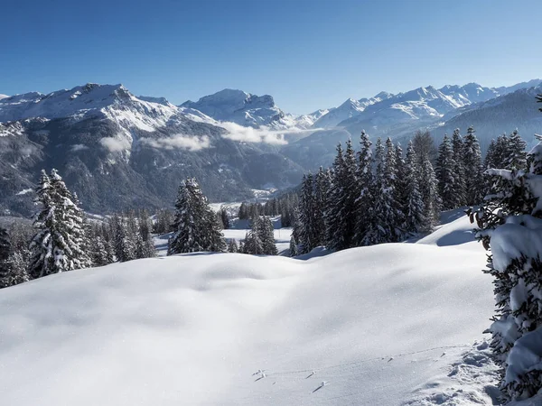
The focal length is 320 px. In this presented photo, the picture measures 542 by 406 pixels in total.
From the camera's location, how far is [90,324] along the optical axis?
10.6 meters

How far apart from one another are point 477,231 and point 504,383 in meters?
1.76

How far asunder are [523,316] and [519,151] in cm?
4301

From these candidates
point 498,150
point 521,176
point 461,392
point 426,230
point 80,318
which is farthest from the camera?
point 498,150

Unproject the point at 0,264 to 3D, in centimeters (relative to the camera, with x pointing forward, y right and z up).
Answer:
(3105, -2606, -596)

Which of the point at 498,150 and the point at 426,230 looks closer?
the point at 426,230

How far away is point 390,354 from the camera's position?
6871mm

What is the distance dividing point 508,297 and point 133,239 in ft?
266

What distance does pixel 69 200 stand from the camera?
28.6m

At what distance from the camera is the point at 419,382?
5.36 metres

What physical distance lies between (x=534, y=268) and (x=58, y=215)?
106 feet

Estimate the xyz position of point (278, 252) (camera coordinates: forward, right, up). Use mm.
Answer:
(67812, 1615, -10356)

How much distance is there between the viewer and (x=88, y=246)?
38.9 metres

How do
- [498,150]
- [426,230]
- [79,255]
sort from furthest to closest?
[498,150]
[426,230]
[79,255]

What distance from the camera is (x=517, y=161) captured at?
12.5 ft

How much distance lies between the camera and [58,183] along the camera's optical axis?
94.6 feet

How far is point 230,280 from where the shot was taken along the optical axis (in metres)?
14.7

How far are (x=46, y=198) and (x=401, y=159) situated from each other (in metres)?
37.3

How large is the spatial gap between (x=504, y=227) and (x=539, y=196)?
0.51 meters

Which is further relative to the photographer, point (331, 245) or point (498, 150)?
point (498, 150)

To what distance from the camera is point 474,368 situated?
5336mm

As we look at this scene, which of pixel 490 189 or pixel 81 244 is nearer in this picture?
pixel 490 189

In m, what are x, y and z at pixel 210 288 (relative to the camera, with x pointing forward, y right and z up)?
(13.67, -2.55, -3.62)
